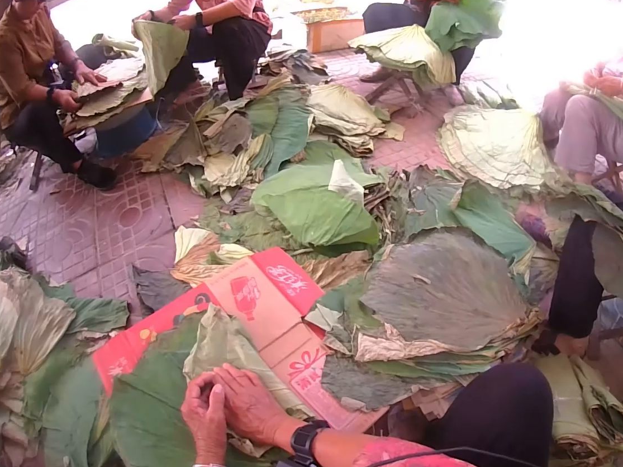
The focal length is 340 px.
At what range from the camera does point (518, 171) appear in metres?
1.09

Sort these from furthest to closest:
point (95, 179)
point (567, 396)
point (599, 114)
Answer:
point (95, 179) → point (599, 114) → point (567, 396)

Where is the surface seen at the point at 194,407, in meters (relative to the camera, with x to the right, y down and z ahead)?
(-0.180, 0.244, 0.427)

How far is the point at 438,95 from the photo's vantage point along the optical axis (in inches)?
63.49

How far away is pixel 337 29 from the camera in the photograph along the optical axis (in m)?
1.85

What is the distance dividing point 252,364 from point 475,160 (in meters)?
1.07

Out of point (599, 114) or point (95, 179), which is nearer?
point (599, 114)

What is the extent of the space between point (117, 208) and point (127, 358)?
751 millimetres

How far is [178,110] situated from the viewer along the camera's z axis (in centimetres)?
145.0

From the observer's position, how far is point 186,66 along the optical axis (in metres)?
1.44

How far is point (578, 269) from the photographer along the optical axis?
57.1cm

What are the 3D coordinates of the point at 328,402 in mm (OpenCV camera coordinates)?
(15, 273, 508)

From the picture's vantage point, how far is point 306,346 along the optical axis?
575 millimetres

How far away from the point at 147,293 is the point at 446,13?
4.962ft

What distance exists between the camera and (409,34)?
128.3 cm

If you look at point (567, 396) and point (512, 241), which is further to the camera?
point (512, 241)

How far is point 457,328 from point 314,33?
73.75 inches

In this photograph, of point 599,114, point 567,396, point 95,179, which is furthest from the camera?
point 95,179

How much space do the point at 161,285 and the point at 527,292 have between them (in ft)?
3.39

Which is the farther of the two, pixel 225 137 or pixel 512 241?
pixel 225 137

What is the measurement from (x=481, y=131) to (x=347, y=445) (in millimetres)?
1251

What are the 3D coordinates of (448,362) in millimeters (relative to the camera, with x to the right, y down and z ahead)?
(222, 225, 523)

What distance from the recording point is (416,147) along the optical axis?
1303mm
